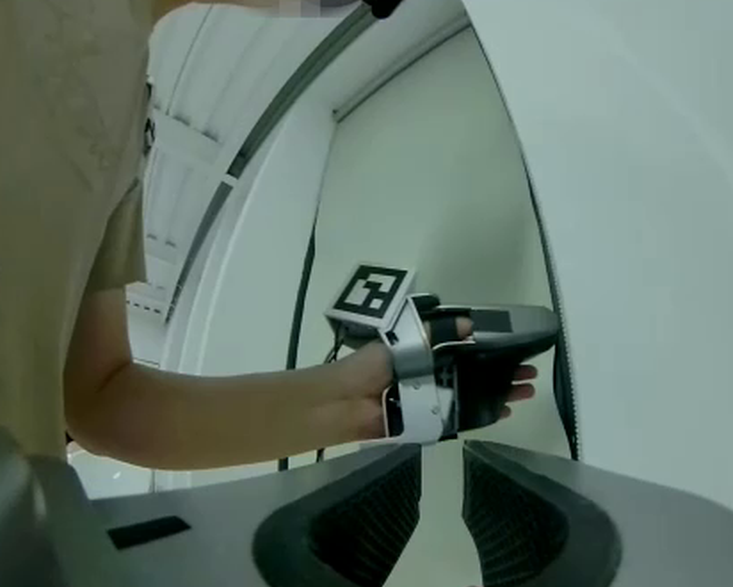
> Which is farther away in this picture, the surface at [207, 299] or the surface at [458, 107]?
The surface at [207, 299]
> depth from camera for the surface at [219, 347]
About 0.707 m
> Tell me which of the surface at [265, 294] and the surface at [187, 269] sits nearer to the lens.
The surface at [265, 294]
> Give me the depth of the surface at [212, 308].
About 0.725 m
> how far apart the surface at [458, 107] and the surface at [207, 299]
About 1.580 m
